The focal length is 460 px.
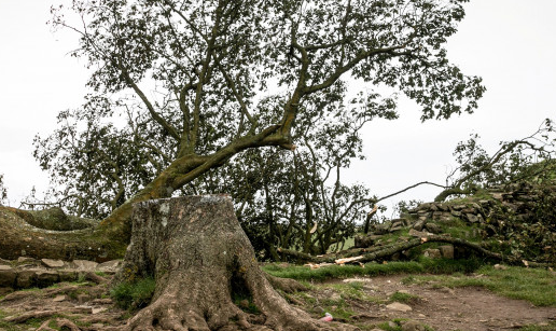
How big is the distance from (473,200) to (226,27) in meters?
10.4

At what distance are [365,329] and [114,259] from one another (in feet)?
24.6

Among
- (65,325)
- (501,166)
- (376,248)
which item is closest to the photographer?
(65,325)

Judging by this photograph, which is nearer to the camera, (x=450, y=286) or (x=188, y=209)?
(x=188, y=209)

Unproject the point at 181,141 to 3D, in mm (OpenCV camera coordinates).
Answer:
(-3605, -885, 17018)

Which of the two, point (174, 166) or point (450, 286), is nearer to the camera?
point (450, 286)

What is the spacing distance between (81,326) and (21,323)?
2.67 feet

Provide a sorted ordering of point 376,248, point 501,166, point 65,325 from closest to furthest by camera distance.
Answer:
point 65,325 < point 376,248 < point 501,166

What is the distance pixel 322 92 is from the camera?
19460 mm

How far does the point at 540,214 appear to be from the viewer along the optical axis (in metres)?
14.1

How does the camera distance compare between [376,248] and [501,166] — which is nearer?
[376,248]

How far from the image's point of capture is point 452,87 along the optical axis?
54.4ft

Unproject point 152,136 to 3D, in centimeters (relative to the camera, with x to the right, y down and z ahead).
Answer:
(-538, -125, 1948)

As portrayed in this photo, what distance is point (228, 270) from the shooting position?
20.7 ft

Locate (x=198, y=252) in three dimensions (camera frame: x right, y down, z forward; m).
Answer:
(-1.07, 1.17, 6.14)

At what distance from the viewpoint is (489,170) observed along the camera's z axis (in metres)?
19.3

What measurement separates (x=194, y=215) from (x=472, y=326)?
4.49 metres

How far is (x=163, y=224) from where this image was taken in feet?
21.5

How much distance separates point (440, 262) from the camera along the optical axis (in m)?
12.2

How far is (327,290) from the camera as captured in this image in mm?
8478

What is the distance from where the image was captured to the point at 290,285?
792 centimetres

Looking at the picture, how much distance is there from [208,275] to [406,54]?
13354 mm

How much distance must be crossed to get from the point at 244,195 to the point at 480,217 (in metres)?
8.98
